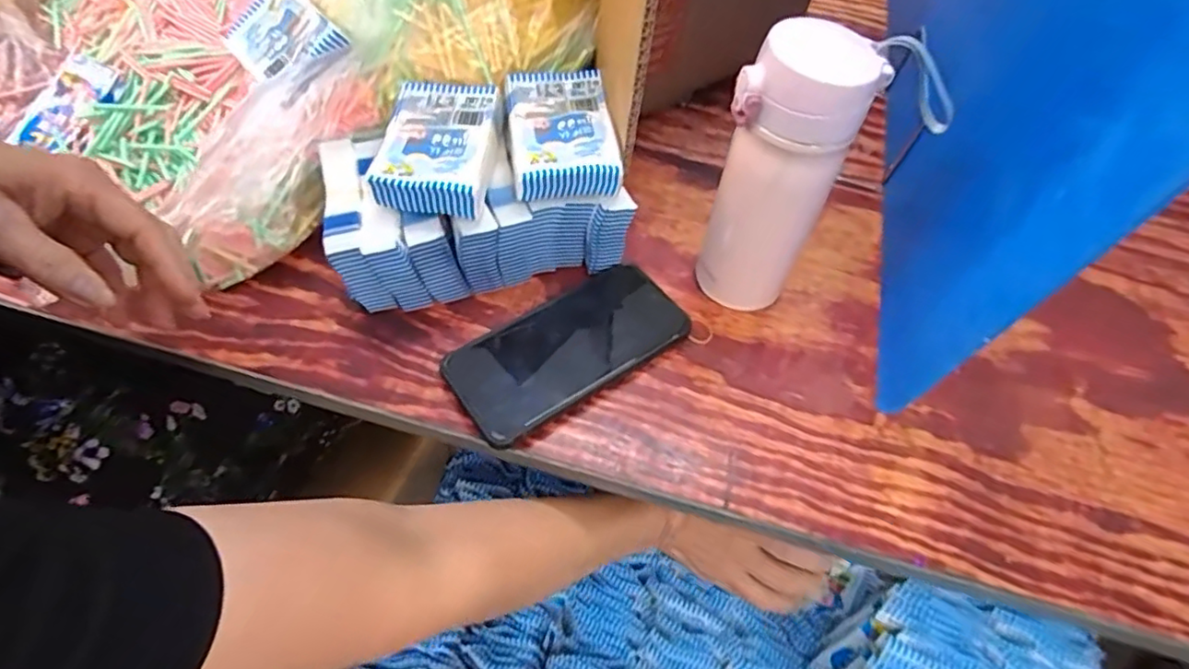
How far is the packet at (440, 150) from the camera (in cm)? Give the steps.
Edge pixels: (431, 81), (431, 214)
True size ≈ 9.1 cm
Apparent size = 214 - 81 = 133 px
Focal length ≈ 610 px
Depth = focal length * true size / apparent size = 610 * 9.1 / 133 = 41.7 cm
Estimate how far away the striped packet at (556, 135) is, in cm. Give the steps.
Edge pixels: (561, 72), (561, 199)
True size ≈ 8.9 cm
Apparent size = 199 - 72 = 127 px
Depth = focal length * true size / apparent size = 610 * 8.9 / 127 = 42.7 cm
